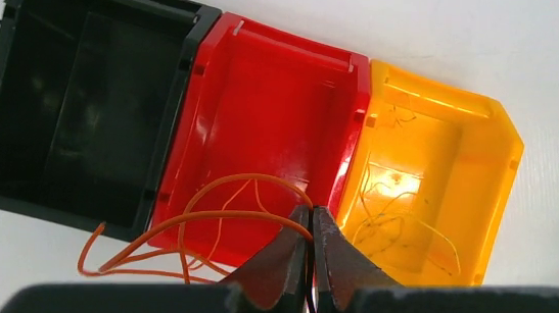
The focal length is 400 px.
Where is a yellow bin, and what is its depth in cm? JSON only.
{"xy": [433, 167], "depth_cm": 36.6}
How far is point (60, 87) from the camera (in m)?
0.32
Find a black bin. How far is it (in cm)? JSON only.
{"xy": [95, 50], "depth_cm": 32.7}
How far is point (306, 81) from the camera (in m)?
0.34
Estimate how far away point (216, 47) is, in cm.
27.2
